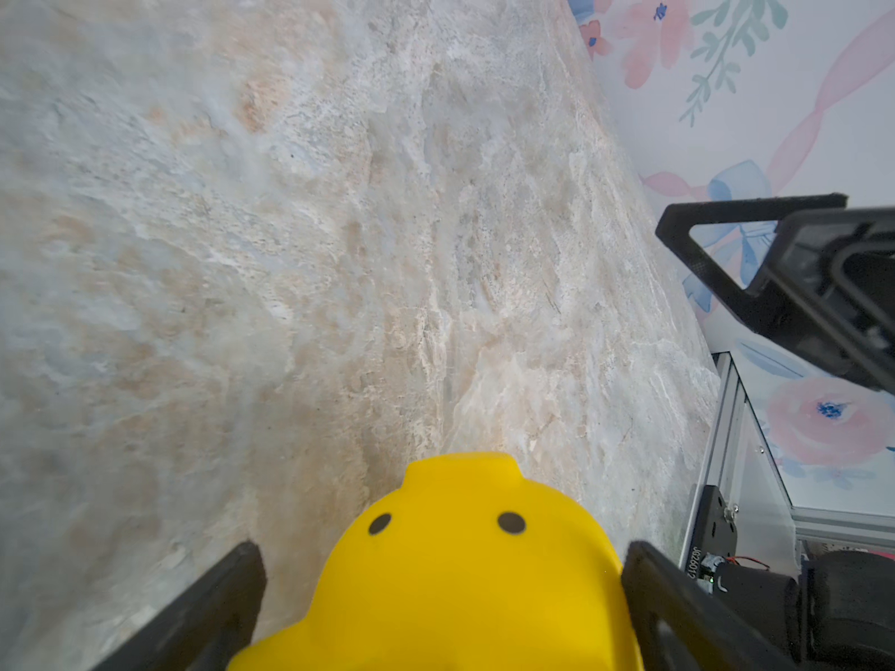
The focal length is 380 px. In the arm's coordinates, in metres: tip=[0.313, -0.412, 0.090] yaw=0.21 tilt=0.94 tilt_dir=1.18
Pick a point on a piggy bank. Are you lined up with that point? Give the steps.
Piggy bank: pixel (468, 582)
Going straight down, the gripper lands at: (446, 555)
Error right in the image ≈ -0.004 m
Error up in the image ≈ -0.002 m
Image right, in the arm's axes = (cos(yaw), sin(yaw)) = (cos(0.21), sin(0.21)) = (0.978, 0.208)
Image up, in the arm's axes = (-sin(yaw), cos(yaw)) = (-0.208, 0.978)
Move = error right · image right + error up · image up = -0.004 · (0.978, 0.208) + (-0.002) · (-0.208, 0.978) = (-0.003, -0.003) m
New position = tip + move = (0.313, -0.412) + (-0.003, -0.003) = (0.310, -0.415) m
Distance to move = √((-0.003)² + (-0.003)²) = 0.004 m
Lined up (within 0.02 m)? 0.004 < 0.02, so yes
